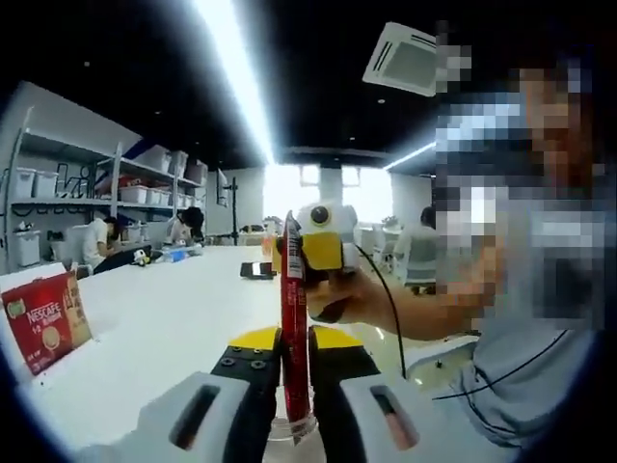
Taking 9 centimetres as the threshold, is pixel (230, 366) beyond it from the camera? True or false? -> False
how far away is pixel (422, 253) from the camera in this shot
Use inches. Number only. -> 70.5
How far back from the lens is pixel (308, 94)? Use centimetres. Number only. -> 222.3
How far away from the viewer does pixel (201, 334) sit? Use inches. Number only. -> 15.5
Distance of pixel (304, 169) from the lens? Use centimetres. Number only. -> 511.2
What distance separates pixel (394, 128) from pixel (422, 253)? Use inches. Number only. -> 93.7
